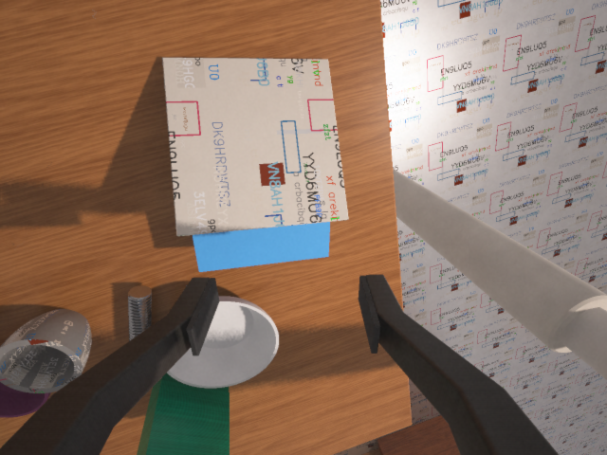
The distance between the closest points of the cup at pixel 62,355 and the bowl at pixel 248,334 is 0.045 m.
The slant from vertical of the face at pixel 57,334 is 3 deg.
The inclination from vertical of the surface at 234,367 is 33 deg.
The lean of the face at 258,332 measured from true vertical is 42 deg.
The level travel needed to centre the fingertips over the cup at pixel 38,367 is 0.180 m.
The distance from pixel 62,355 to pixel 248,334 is 0.140 m.
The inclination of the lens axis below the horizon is 60 deg.
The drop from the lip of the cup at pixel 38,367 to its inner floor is 0.034 m.
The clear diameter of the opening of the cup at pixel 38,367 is 0.041 m.
